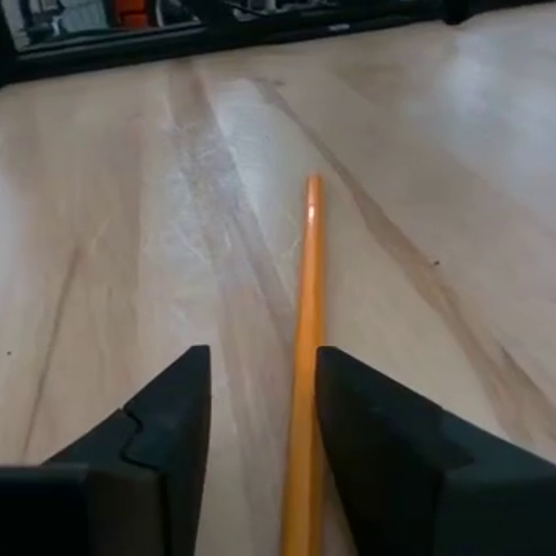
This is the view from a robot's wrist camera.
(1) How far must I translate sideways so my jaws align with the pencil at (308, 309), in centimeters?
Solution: right: 1.5
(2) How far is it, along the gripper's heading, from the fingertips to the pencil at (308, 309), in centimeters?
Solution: 2.9
